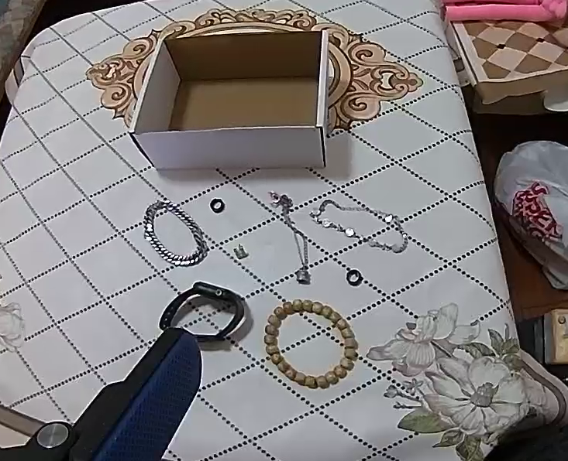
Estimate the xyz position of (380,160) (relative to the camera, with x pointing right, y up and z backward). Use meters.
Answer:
(0.095, 0.069, -0.463)

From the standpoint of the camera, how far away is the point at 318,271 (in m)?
0.43

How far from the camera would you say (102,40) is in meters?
0.59

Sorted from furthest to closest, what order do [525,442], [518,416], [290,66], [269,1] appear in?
1. [269,1]
2. [290,66]
3. [525,442]
4. [518,416]

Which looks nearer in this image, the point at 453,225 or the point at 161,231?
the point at 453,225

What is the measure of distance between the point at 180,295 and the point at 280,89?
9.64 inches

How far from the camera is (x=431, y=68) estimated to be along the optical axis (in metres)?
0.50

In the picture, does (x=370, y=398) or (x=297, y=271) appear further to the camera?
(x=297, y=271)

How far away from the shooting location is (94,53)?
1.905ft

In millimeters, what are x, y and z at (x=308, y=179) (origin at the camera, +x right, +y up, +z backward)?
(23, 49, -465)

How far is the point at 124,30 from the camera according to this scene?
59.0 centimetres

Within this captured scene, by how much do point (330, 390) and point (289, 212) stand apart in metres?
0.17

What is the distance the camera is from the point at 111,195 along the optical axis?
491 millimetres

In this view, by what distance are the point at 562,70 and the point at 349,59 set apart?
0.49 m

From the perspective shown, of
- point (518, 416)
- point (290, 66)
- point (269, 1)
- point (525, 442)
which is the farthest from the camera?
point (269, 1)

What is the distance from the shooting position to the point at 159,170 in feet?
1.62

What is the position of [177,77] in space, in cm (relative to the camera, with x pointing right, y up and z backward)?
(-12.8, 17.0, -52.2)

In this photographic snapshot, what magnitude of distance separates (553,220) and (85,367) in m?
0.69

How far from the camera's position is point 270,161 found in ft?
1.52

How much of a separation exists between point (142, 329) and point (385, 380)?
22.4cm

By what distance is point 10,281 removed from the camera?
1.542ft

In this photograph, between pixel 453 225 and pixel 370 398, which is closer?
pixel 370 398

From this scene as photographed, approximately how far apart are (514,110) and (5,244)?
2.805 feet
